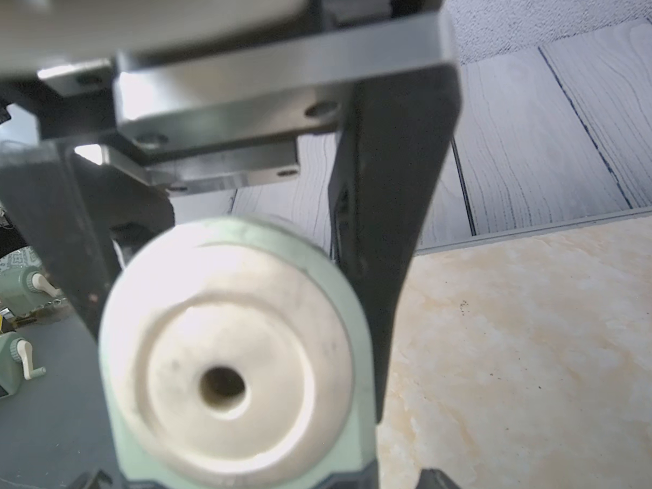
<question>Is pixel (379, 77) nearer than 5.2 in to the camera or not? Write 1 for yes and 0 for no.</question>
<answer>1</answer>
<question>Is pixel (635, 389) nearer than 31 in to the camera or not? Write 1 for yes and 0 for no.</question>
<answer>1</answer>
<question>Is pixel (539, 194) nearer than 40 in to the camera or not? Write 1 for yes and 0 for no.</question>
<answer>1</answer>
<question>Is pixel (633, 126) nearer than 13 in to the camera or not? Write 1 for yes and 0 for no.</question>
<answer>0</answer>
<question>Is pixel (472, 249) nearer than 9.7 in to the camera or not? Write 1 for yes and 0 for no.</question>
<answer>0</answer>
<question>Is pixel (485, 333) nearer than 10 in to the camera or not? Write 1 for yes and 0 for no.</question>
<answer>0</answer>
